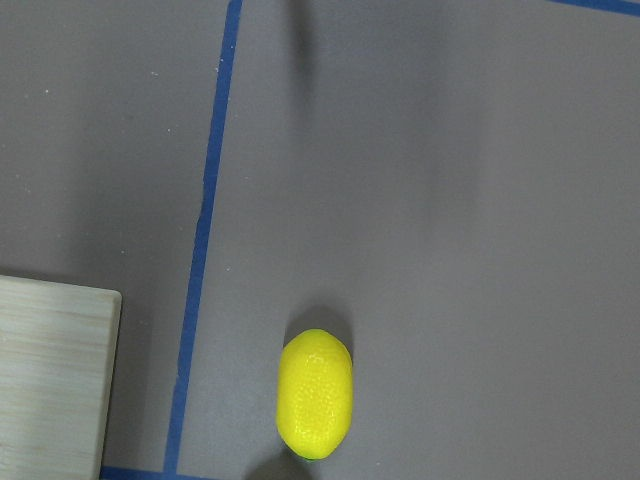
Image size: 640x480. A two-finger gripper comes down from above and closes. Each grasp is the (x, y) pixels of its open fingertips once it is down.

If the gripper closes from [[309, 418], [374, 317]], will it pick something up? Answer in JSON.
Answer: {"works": false, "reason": "finger_hits_object"}

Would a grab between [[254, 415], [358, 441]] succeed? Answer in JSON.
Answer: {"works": true}

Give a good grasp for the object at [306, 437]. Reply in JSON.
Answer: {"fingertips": [[262, 386], [365, 387]]}

